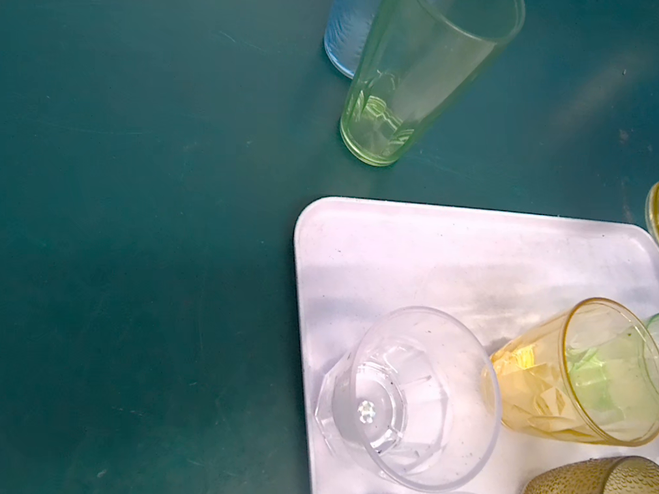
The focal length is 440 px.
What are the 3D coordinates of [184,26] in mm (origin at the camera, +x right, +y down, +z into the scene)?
(-109, -155, 348)

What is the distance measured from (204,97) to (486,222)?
24.5cm

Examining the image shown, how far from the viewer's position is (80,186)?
281 millimetres

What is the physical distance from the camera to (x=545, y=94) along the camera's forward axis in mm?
467

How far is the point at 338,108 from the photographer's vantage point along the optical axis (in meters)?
0.37

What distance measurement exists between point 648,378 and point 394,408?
0.16m

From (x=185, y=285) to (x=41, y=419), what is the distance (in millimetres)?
97

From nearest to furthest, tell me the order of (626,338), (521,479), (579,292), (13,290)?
(13,290) < (626,338) < (521,479) < (579,292)

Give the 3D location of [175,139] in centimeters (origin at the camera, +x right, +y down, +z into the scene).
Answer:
(-10.5, -6.7, 31.2)

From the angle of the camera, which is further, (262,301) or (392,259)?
(392,259)

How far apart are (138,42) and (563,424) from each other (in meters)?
0.37

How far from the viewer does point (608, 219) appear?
16.97 inches

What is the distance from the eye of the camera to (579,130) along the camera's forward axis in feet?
1.53

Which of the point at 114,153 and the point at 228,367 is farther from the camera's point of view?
the point at 114,153

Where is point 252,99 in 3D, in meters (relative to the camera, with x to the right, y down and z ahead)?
(-0.058, -0.103, 0.344)

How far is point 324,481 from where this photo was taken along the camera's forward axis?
25.8 centimetres

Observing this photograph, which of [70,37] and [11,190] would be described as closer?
[11,190]

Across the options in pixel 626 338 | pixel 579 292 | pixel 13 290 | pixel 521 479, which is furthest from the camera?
pixel 579 292

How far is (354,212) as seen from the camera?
0.33 m

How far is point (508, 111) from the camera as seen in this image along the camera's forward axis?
0.44 m

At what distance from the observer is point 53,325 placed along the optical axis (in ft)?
0.81

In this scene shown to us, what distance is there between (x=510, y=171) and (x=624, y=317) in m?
0.17

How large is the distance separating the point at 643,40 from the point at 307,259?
581 mm
